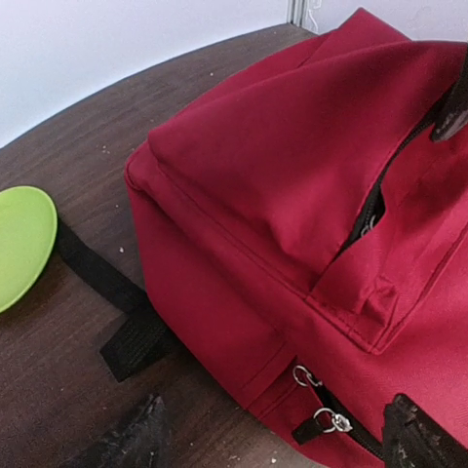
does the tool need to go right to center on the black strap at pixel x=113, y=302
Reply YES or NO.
NO
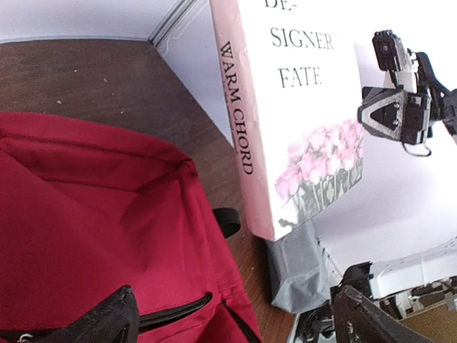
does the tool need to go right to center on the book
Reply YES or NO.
YES
